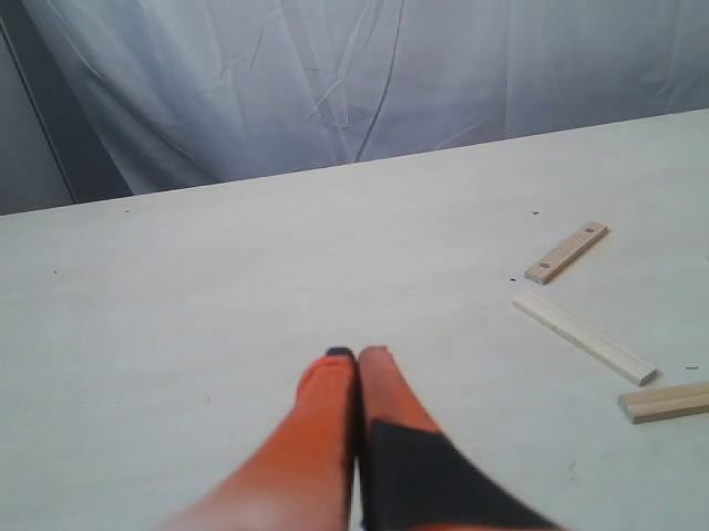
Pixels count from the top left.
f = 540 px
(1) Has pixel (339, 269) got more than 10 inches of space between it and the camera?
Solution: Yes
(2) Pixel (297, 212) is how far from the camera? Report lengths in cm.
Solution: Looks like 60.3 centimetres.
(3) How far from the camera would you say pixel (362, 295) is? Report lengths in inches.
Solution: Somewhere near 18.3 inches.
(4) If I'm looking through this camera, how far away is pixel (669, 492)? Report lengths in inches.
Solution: Looks like 11.6 inches.
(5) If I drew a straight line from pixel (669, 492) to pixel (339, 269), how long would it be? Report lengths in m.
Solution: Looks like 0.297 metres.
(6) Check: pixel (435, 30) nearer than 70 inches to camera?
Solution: Yes
